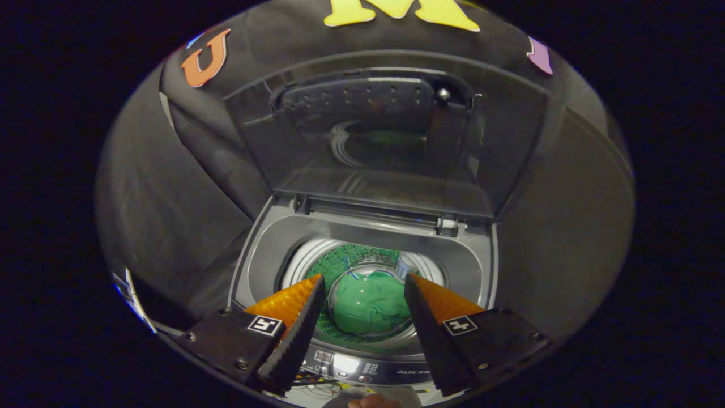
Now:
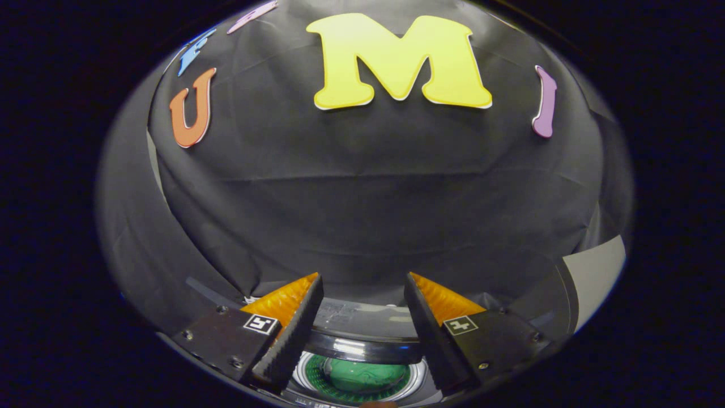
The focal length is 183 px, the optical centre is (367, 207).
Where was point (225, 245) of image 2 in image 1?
[237, 168]
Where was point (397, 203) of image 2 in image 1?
hidden
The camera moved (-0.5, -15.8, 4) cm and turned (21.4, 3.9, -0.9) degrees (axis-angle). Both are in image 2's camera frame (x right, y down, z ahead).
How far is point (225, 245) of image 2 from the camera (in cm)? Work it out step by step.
Match in image 1: (237, 168)
Lens distortion: too large to triangulate
Depth ≈ 59.5 cm
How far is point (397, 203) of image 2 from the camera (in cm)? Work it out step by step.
Match in image 1: hidden, so can't triangulate
Depth ≈ 40.5 cm
